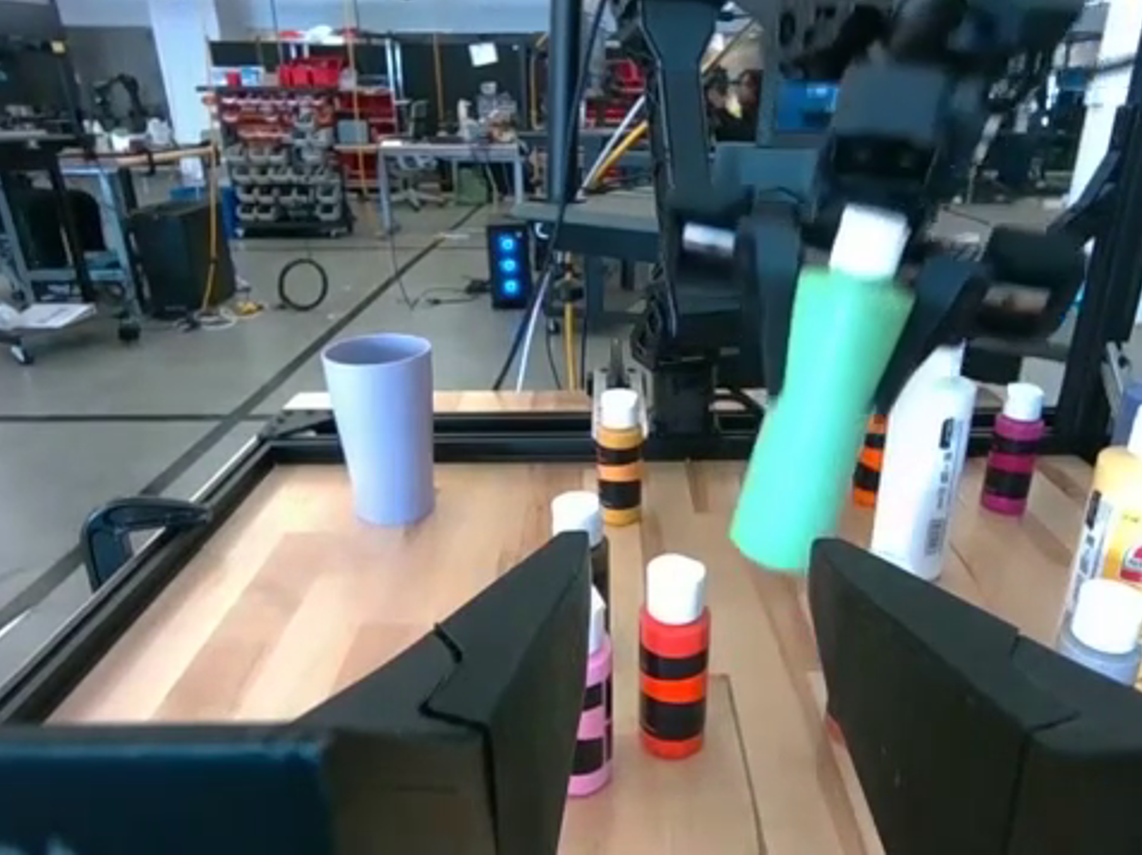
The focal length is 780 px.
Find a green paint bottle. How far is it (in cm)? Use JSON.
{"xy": [824, 405], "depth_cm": 33.0}
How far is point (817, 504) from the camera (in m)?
0.34
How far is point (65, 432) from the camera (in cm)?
273.1
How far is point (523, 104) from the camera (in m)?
5.08
